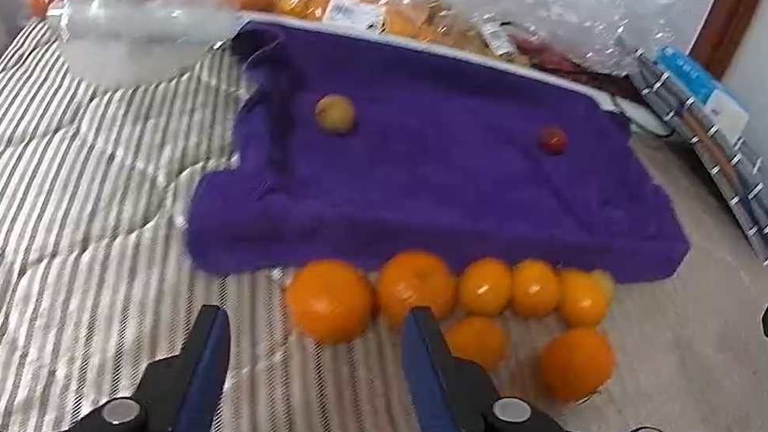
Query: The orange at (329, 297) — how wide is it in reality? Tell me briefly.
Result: About 4.2 centimetres across.
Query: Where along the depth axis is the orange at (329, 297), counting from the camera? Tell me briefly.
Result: About 21.8 centimetres from the camera.
